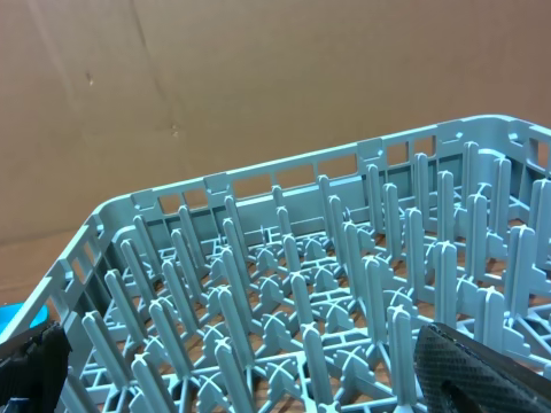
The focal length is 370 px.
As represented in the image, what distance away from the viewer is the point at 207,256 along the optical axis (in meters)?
0.475

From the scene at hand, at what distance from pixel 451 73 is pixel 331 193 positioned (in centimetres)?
27.3

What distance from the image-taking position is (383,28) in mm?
529

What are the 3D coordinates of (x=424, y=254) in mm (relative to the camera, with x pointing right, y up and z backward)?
(130, -42, -340)

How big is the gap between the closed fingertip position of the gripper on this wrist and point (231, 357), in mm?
159

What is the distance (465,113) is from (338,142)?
19.3 cm

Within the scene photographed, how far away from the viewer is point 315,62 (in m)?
0.544

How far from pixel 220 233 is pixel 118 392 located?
0.213 meters

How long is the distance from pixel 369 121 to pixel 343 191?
175mm

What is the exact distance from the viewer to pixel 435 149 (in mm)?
455

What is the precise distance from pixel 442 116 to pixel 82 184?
59.4 cm

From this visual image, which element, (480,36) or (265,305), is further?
(480,36)

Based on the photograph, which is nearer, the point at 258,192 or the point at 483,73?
the point at 258,192

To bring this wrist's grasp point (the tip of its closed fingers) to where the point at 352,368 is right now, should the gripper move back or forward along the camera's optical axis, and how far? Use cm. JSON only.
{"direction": "forward", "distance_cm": 19.1}

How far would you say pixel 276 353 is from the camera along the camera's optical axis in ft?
1.090

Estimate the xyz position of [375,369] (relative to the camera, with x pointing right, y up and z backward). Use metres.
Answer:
(0.078, -0.129, -0.301)

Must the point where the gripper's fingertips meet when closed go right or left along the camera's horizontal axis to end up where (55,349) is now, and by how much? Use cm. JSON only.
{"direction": "left", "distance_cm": 4.4}

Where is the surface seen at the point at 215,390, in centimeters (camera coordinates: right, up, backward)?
(-4.6, -14.1, -28.2)

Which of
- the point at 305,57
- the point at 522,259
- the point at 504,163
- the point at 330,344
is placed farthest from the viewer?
the point at 305,57

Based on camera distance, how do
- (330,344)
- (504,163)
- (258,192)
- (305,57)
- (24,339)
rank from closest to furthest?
(24,339)
(330,344)
(504,163)
(258,192)
(305,57)

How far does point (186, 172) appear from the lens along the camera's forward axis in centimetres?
60.9

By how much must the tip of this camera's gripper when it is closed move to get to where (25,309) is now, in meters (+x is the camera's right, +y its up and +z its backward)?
(-0.184, -0.045, -0.176)

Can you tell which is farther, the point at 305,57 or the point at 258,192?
the point at 305,57

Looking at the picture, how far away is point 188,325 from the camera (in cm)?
35.6

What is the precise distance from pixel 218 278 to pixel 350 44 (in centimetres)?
37.2

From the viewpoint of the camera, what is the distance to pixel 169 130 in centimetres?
57.6

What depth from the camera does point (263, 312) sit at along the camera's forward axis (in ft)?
1.231
